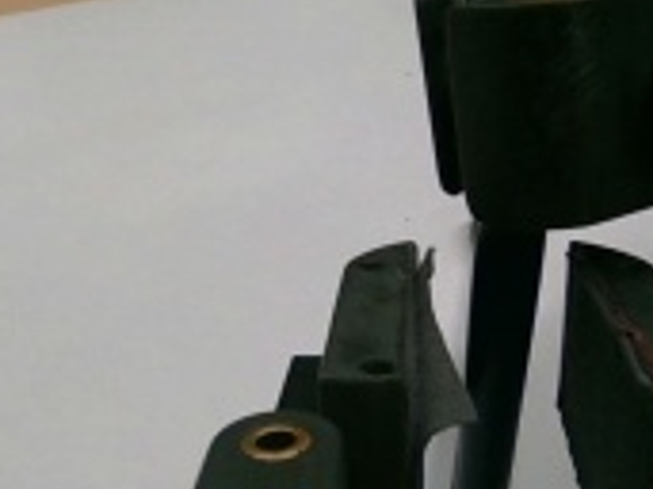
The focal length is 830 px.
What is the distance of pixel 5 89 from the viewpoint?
0.38 metres

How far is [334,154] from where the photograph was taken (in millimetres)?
355

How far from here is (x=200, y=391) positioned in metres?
0.23

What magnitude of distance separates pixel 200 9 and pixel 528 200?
17.69 inches

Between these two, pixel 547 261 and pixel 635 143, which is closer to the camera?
pixel 635 143

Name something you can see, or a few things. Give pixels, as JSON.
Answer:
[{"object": "handle", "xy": [490, 391]}]

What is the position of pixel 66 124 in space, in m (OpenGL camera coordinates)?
(-0.106, 0.049, -0.358)

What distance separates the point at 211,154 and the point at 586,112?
11.26 inches

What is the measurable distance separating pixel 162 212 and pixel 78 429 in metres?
0.11

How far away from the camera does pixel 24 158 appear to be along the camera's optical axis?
33.0 centimetres

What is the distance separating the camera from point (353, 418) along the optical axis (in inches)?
2.76

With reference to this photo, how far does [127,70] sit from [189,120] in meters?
0.06

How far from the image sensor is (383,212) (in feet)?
1.05

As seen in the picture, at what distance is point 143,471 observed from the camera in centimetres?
20.7

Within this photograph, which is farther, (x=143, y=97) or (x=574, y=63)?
(x=143, y=97)

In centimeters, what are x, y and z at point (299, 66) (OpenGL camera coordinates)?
(-1.3, 9.1, -43.5)

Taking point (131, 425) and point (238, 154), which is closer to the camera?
point (131, 425)

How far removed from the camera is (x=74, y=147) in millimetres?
341
